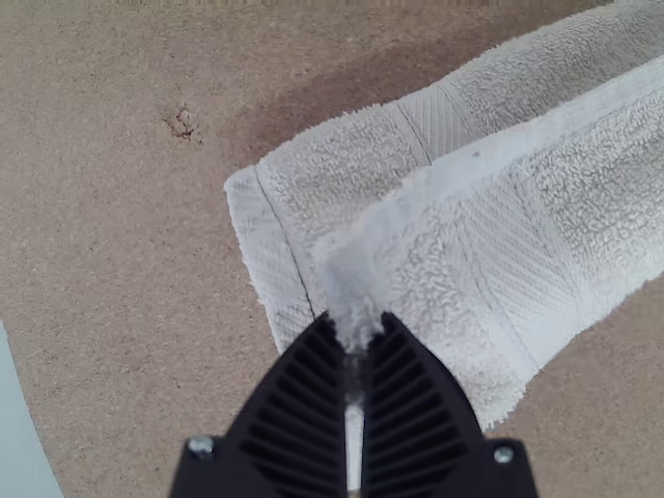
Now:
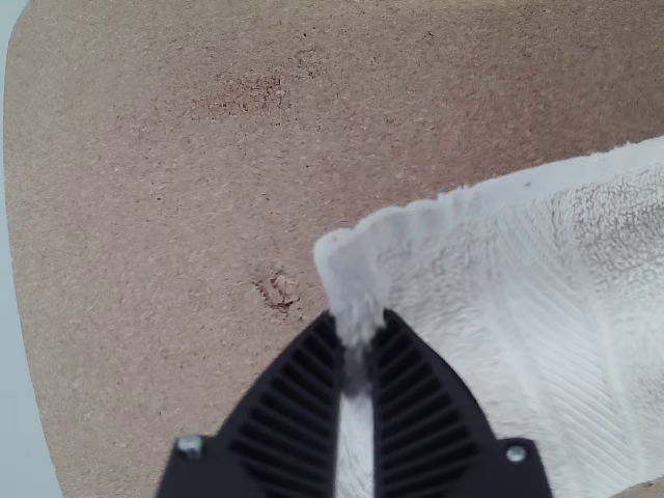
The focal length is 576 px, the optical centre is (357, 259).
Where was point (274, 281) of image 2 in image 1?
[179, 117]
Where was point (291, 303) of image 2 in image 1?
[192, 131]
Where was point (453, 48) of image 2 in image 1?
out of view
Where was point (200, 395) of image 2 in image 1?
[123, 222]
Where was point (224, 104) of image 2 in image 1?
out of view
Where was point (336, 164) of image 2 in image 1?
[224, 23]
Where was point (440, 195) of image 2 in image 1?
moved
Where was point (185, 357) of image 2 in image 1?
[110, 192]
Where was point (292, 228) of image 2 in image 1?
[191, 74]
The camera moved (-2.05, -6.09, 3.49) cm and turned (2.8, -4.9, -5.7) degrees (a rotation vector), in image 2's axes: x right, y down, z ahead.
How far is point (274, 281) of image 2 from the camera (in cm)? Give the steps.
Match in image 1: (179, 117)
Lens distortion: too large to triangulate
Depth by eye ≈ 19.1 cm
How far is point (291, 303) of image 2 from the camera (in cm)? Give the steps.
Match in image 1: (192, 131)
Lens distortion: too large to triangulate
Depth by eye ≈ 18.9 cm
